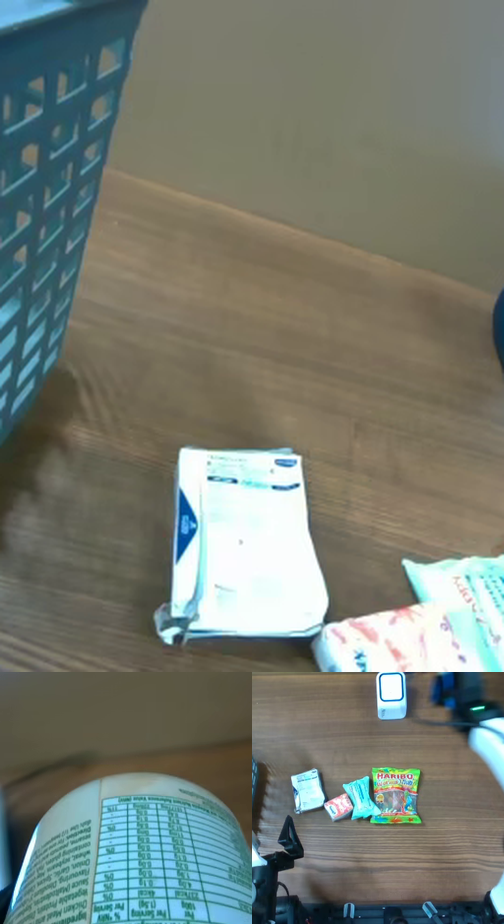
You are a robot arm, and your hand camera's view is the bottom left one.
Where along the depth axis is the white tub at pixel (141, 868), counting from the camera, in mm? No need to be exact. Digits only.
63

How much distance lies between point (14, 747) and the white tub at pixel (141, 868), point to point, in mm? No need to be exact. Digits only.
322

depth from camera for point (14, 747)
In mm, please. No need to be exact. Digits only.
352

Determine whether point (28, 682) is located at a distance greater than 210 mm from the camera. Write 1 for yes and 0 for no.
1

I'm wondering how far point (28, 682) is from point (35, 679). In mm, please. No need to be exact. Digits only.
7

